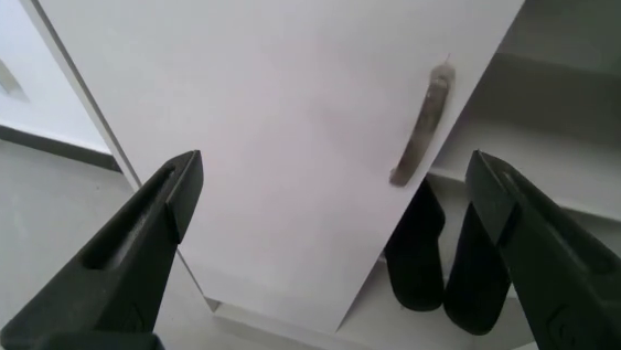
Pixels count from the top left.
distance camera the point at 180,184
4.1 inches
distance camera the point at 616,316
2.5 inches
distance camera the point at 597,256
3.0 inches
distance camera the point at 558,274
3.0 inches
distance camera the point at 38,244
30.2 inches
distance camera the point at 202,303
28.9 inches
